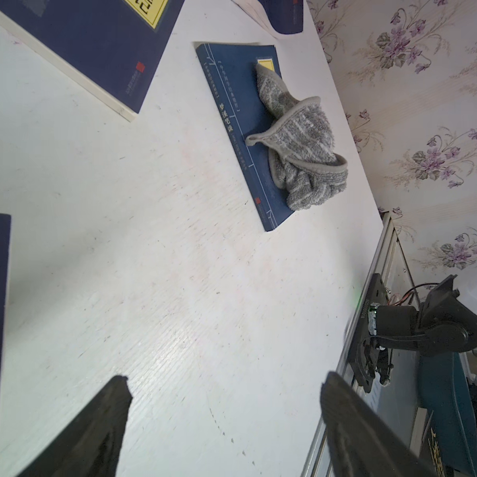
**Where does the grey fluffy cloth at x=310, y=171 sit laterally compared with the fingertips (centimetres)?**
right: 8.9 cm

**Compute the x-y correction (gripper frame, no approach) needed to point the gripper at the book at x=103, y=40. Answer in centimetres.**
left: 9.0 cm, then up: 11.8 cm

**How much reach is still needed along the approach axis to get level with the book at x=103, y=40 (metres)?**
0.167 m

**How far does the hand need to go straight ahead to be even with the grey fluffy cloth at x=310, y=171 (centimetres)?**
22.8 cm

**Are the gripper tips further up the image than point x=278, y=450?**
yes

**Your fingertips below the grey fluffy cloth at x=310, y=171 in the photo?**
yes

